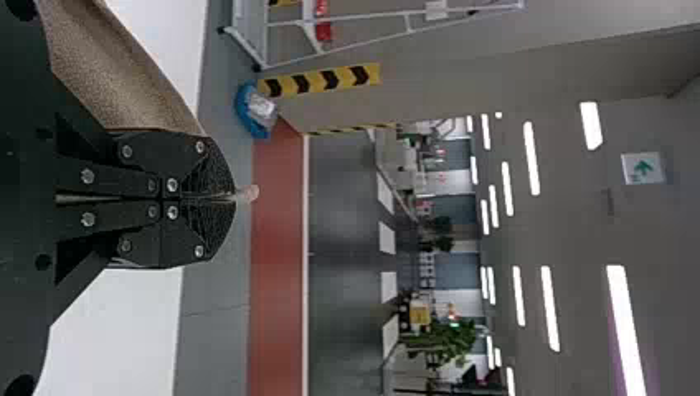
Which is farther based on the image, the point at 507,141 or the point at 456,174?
the point at 456,174

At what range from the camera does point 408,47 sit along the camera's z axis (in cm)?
208.4

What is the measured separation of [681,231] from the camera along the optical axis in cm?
241.6

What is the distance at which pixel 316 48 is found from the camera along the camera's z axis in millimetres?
2116

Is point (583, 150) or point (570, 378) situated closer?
point (583, 150)

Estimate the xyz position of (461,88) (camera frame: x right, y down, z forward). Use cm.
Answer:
(67.8, -69.3, 228.9)

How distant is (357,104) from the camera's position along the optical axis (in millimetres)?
2476

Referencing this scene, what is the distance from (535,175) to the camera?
19.180 ft

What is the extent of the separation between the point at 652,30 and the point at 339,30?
1.664 meters

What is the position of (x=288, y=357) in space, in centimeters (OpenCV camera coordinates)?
(-47.7, 113.9, 252.7)

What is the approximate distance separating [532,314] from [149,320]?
755.0 cm

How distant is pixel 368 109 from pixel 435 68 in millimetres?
615

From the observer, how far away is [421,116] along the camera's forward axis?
2.688m

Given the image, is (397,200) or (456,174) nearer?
(397,200)

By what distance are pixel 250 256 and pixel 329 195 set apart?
5.622ft

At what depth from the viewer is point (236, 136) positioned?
2067 millimetres

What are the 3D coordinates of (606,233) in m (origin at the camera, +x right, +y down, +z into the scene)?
(2.480, 0.366, 3.507)

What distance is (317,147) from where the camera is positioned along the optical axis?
3.522 m

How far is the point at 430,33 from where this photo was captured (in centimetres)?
206.3

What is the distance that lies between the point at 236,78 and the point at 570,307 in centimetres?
483.2

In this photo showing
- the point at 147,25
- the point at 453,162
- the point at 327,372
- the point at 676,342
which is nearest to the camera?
the point at 147,25

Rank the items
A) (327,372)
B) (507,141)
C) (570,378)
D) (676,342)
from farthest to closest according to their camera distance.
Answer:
(507,141) → (570,378) → (327,372) → (676,342)

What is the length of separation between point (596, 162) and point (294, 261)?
3.136 meters
